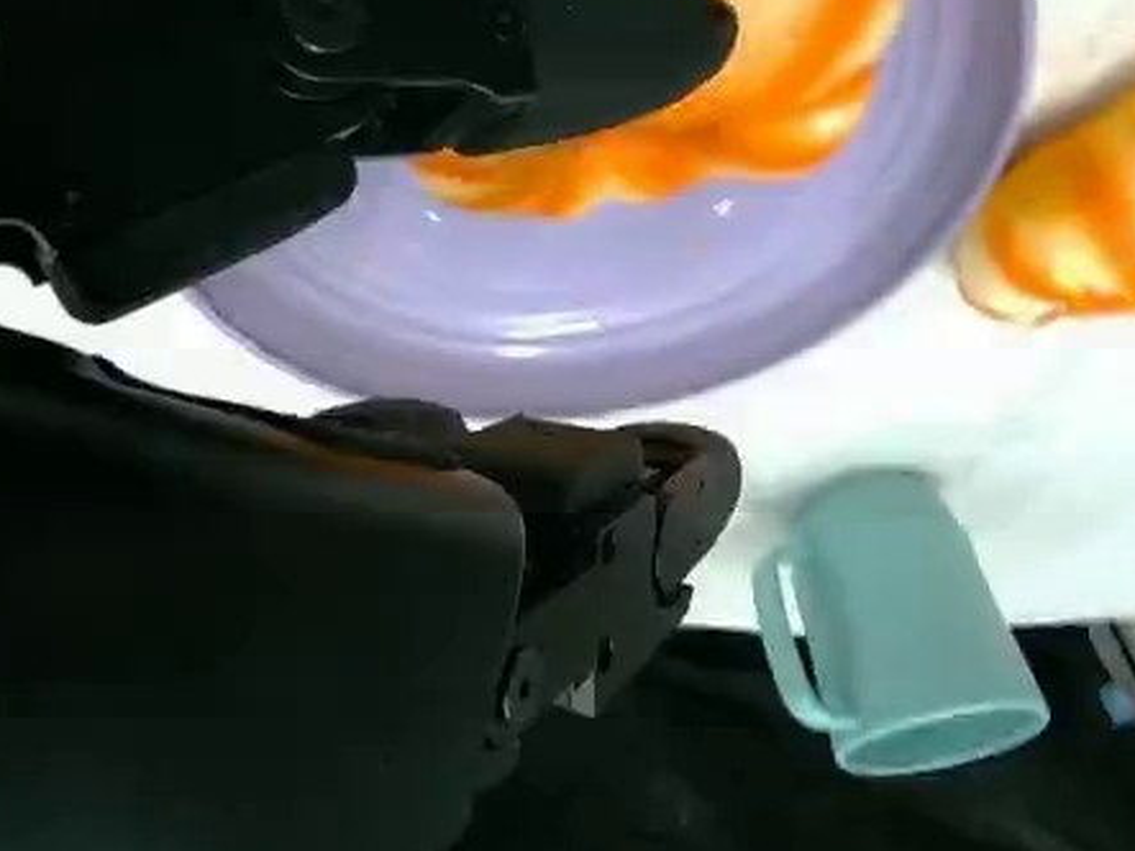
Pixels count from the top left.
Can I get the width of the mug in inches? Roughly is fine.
4

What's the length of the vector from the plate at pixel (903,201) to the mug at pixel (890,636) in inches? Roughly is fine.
7

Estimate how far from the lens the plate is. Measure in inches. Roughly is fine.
10

